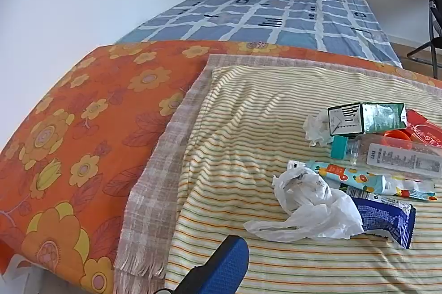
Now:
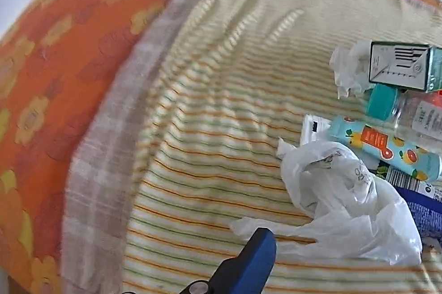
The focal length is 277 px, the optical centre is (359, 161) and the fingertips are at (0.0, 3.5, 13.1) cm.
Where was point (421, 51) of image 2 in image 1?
[356, 107]
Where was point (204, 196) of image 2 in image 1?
[227, 211]
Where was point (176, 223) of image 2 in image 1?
[208, 227]
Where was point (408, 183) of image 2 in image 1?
[361, 195]
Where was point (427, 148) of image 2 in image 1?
[377, 173]
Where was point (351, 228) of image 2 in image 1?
[314, 212]
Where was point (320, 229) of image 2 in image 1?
[296, 217]
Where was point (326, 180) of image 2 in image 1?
[300, 191]
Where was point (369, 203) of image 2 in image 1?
[326, 199]
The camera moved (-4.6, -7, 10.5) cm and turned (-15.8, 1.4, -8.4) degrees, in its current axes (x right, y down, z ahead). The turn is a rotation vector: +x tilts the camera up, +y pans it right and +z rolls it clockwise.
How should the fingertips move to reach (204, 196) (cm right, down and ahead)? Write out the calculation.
Match in image 1: (227, 211)
Lens distortion: significant, but it mostly cancels in the depth
Without the rotation = (227, 211) rotated by (15.8, -1.4, 8.4) degrees = (219, 114)
Shift in y = 114 − 196 = -82 px
Pixels from centre = 114 − 161 = -47 px
Depth = (focal length × move down − pixels from centre × move ahead) ÷ shift = (277 × (-7) − (-47) × 10.5) ÷ (-82) = (-1939 − (-493.5)) ÷ (-82) = -1445.5 ÷ (-82) = 17.6 cm
Right of the camera ≈ -11.1 cm
Down from the camera ≈ 2.6 cm
From the fingertips = (right, down, depth) − fingertips = (-11.1, 2.6, 17.6) − (0.0, 3.5, 13.1) = (-11.1, -0.9, 4.5) cm
Between the fingers? no
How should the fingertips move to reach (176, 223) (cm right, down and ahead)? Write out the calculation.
Match in image 1: (208, 227)
Lens distortion: significant, but it mostly cancels in the depth
Without the rotation = (208, 227) rotated by (15.8, -1.4, 8.4) degrees = (199, 127)
Shift in y = 127 − 223 = -96 px
Pixels from centre = 127 − 161 = -34 px
Depth = (focal length × move down − pixels from centre × move ahead) ÷ shift = (277 × (-7) − (-34) × 10.5) ÷ (-96) = (-1939 − (-357)) ÷ (-96) = -1582 ÷ (-96) = 16.5 cm
Right of the camera ≈ -13.3 cm
Down from the camera ≈ 4.5 cm
From the fingertips = (right, down, depth) − fingertips = (-13.3, 4.5, 16.5) − (0.0, 3.5, 13.1) = (-13.3, 1.0, 3.4) cm
Between the fingers? no
